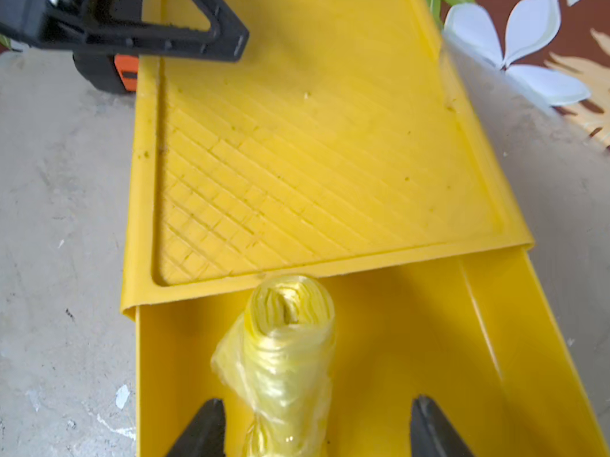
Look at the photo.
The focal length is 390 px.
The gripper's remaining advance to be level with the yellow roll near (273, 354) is 3.1cm.
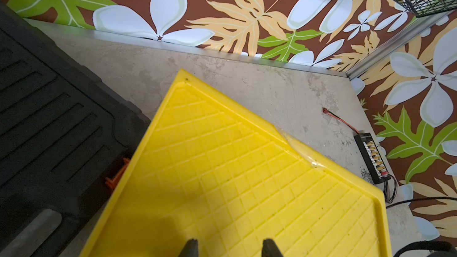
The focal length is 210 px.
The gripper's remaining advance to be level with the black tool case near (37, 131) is 11.9cm.
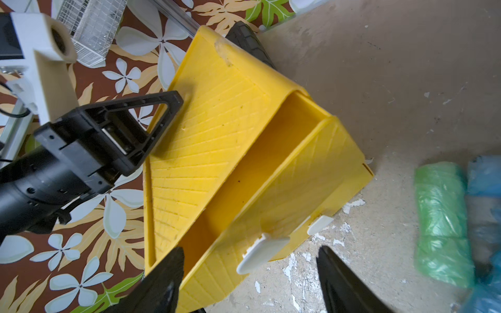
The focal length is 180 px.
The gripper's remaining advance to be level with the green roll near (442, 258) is 4.4cm.
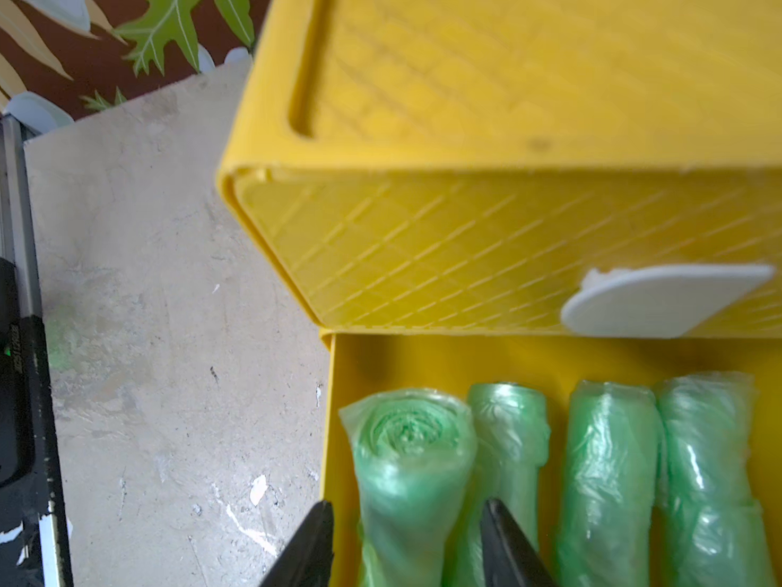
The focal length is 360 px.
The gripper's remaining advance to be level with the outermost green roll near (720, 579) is 1.6cm.
